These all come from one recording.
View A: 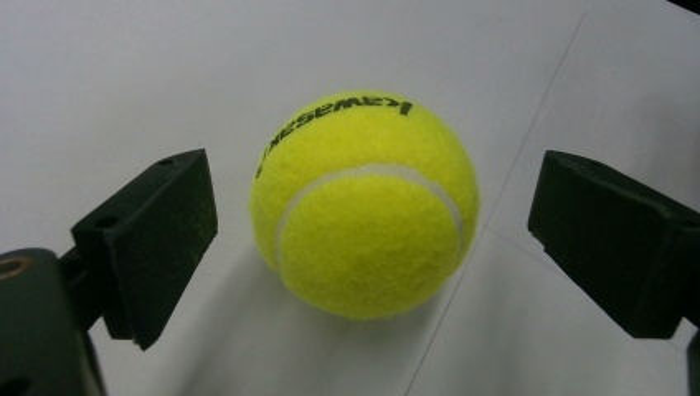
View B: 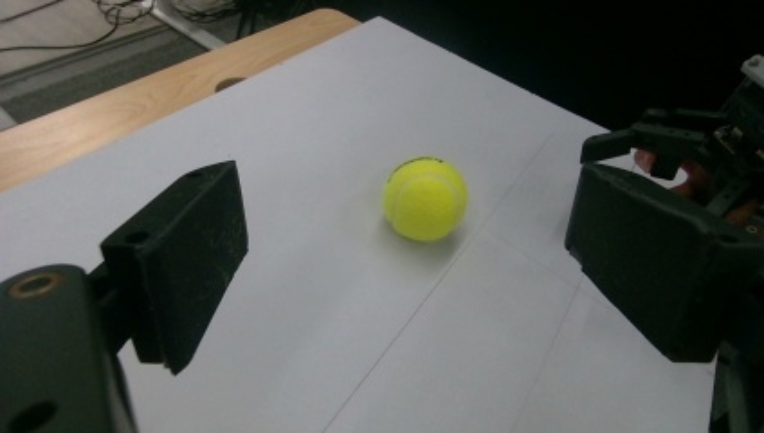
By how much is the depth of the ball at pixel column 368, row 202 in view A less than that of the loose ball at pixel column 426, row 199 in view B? 205 mm
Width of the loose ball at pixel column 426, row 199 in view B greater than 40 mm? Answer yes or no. Yes
